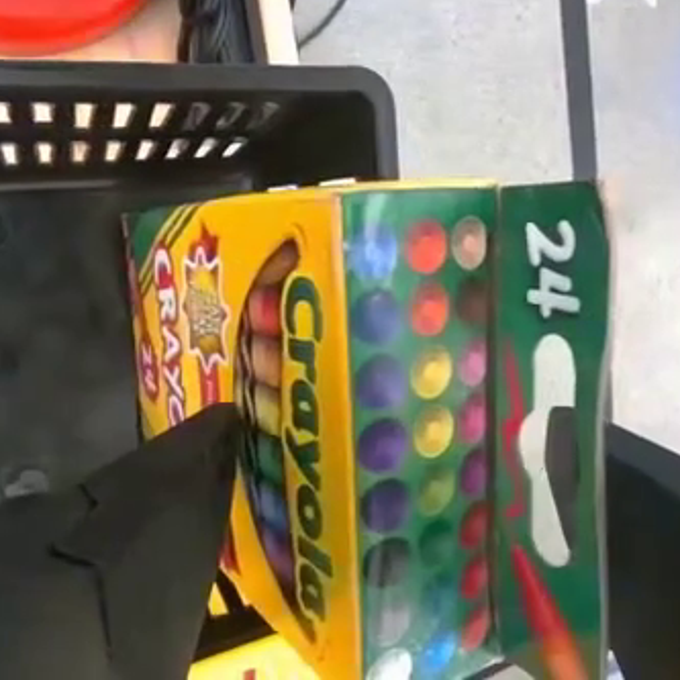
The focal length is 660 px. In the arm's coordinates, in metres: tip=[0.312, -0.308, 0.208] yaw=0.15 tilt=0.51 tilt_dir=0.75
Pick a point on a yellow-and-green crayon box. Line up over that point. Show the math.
Yellow-and-green crayon box: at (389, 425)
Where the gripper would land: (405, 427)
Offset right in the picture ≈ -0.013 m
Offset up in the picture ≈ 0.006 m
Picture right, in the arm's axes = (cos(yaw), sin(yaw)) = (cos(0.15), sin(0.15)) = (0.989, 0.149)
Picture up, in the arm's axes = (-sin(yaw), cos(yaw)) = (-0.149, 0.989)
Move = offset right × picture right + offset up × picture up = -0.013 × (0.989, 0.149) + 0.006 × (-0.149, 0.989) = (-0.014, 0.004) m
Target = tip + move = (0.312, -0.308) + (-0.014, 0.004) = (0.298, -0.304) m
Length of the move = √((-0.014)² + 0.004²) = 0.015 m
Lined up to begin with (within 0.02 m)? 0.015 < 0.02, so yes
